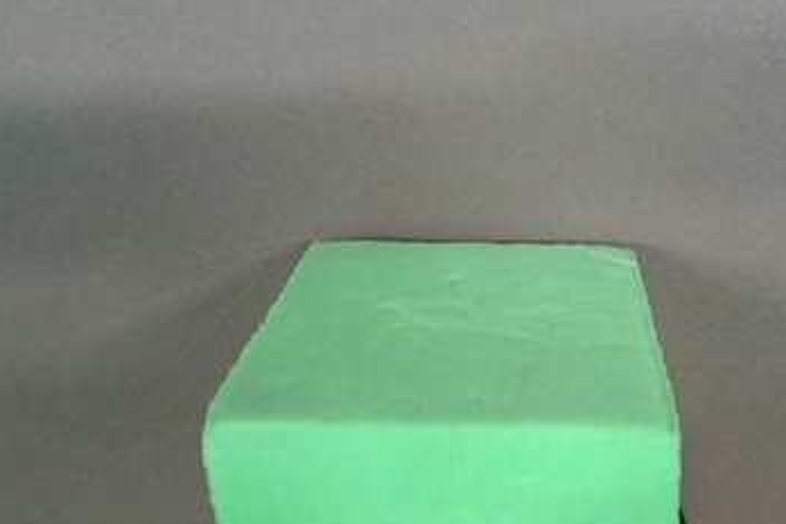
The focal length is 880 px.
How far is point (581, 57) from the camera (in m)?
0.161
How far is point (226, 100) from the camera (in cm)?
16.2
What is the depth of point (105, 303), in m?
0.172
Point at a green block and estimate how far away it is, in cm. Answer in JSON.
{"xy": [443, 443], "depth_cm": 10.5}
